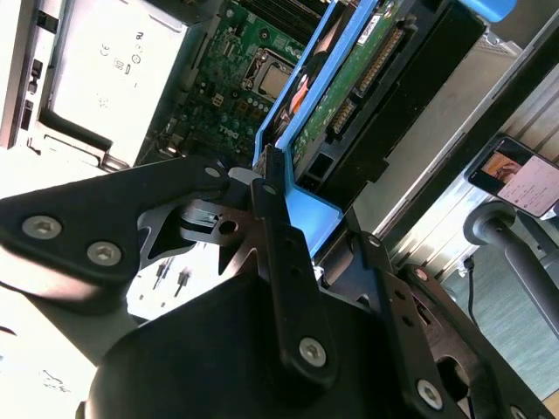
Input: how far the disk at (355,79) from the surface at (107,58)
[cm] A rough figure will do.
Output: Roughly 22cm.
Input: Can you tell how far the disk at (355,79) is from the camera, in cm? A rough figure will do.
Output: Roughly 12cm from the viewpoint.
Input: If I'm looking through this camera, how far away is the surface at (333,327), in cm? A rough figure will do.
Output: Depth: 8cm.
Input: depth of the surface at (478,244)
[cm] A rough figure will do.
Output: That's 57cm.
